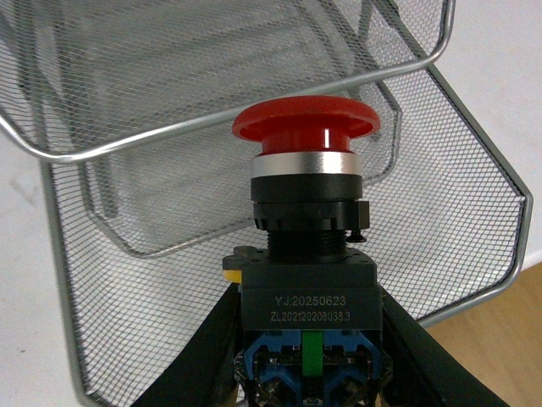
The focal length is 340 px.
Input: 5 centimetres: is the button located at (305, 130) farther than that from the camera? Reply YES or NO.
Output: YES.
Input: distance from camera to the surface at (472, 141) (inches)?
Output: 7.1
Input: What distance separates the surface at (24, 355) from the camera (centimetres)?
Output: 24.9
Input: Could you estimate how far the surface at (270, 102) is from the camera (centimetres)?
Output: 7.8
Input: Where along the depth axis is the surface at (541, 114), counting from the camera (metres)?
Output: 0.311
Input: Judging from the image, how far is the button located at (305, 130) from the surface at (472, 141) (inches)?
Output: 5.6
